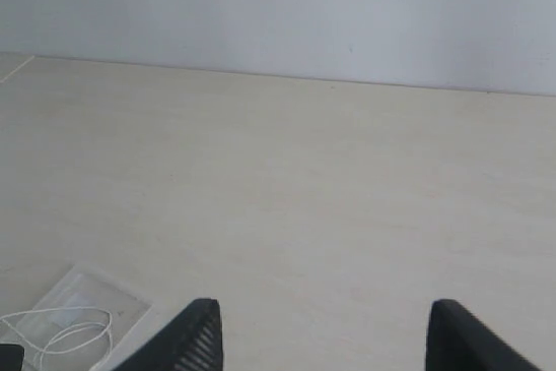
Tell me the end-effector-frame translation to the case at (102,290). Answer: 20.8cm left / 18.2cm down / 32.5cm forward
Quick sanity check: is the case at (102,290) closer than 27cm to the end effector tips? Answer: no
